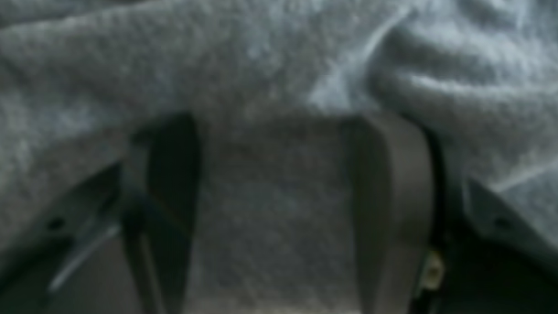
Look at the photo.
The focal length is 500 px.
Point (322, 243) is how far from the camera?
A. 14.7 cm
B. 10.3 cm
B
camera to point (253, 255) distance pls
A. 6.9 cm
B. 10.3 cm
B
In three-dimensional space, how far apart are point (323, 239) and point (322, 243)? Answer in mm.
1 mm
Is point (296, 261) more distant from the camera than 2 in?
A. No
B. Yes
B
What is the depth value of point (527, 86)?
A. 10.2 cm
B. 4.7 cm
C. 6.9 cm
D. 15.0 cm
A
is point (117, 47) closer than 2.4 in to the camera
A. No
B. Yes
A
